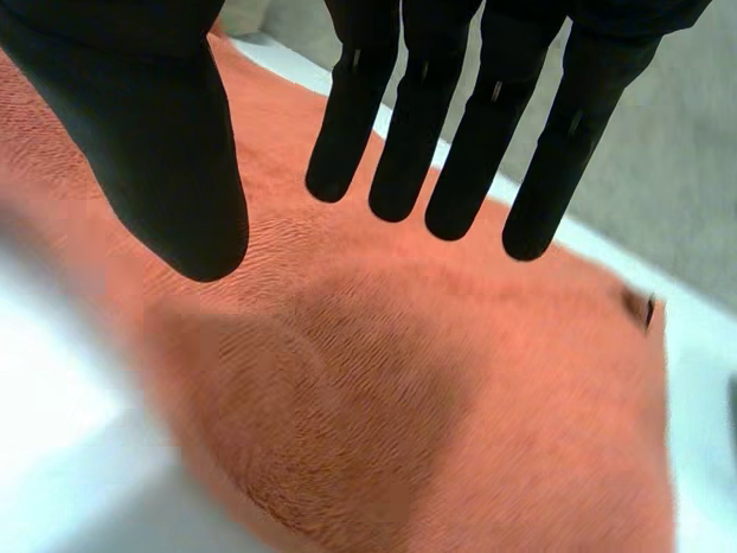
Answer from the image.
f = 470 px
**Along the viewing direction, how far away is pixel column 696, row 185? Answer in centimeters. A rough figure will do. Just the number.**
54

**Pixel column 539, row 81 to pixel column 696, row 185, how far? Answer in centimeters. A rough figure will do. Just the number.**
22

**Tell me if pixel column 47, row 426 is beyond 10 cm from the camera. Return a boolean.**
True

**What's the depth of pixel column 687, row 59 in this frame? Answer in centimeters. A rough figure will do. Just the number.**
51

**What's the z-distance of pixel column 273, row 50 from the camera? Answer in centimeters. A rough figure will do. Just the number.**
68

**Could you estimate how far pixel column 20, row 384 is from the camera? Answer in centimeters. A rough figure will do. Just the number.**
20

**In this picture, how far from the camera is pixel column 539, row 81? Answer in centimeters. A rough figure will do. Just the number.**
58

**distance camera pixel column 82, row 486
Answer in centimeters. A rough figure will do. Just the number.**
18

